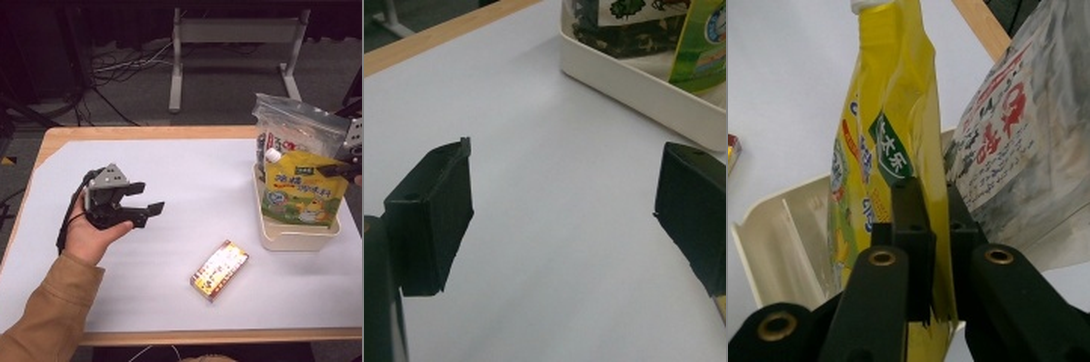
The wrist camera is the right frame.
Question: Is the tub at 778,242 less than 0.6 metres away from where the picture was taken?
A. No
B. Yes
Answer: B

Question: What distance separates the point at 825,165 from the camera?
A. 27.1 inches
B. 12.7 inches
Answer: B

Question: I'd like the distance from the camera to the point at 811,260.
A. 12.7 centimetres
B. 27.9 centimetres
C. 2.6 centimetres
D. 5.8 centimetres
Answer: B

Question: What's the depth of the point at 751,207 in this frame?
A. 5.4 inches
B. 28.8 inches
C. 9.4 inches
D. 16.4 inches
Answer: C

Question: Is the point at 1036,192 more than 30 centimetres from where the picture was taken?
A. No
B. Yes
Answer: A

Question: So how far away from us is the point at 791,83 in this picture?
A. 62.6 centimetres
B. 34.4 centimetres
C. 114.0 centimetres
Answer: B

